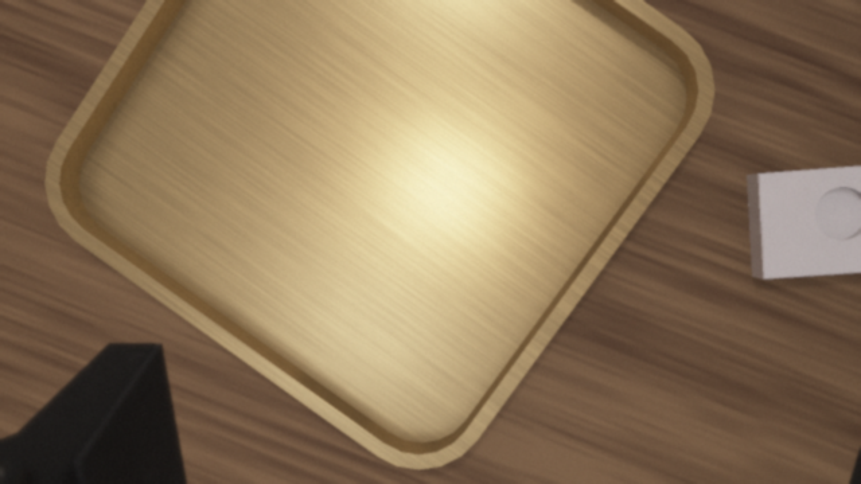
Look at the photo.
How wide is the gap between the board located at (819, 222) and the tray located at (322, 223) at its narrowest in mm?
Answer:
31
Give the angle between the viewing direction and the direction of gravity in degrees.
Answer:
5
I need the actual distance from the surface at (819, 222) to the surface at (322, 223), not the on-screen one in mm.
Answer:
219
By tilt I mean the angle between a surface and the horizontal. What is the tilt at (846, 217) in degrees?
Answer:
0
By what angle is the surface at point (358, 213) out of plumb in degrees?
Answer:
90
